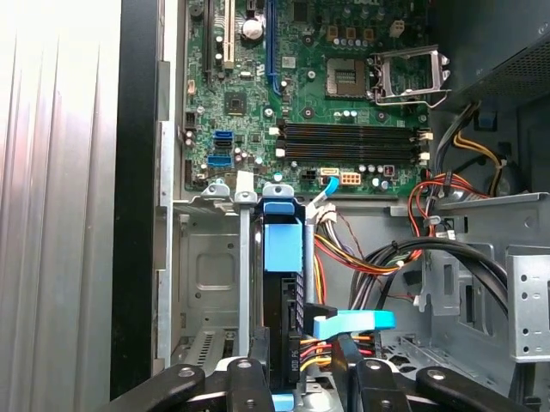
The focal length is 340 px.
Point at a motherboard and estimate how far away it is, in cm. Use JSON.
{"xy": [289, 105], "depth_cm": 34.4}
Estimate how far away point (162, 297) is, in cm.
17.3
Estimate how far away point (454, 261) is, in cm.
30.4
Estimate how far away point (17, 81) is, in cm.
34.0
